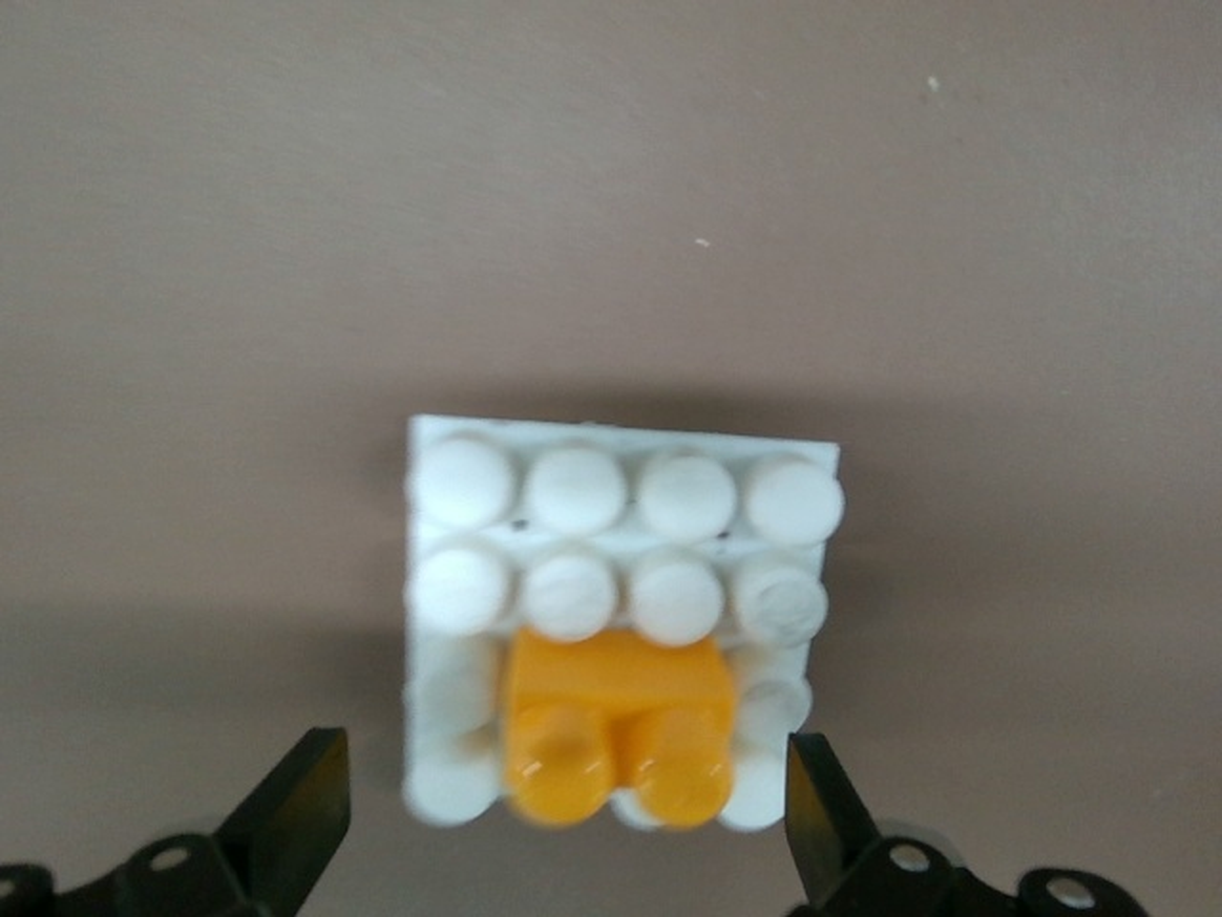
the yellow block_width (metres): 0.062
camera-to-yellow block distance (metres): 0.199
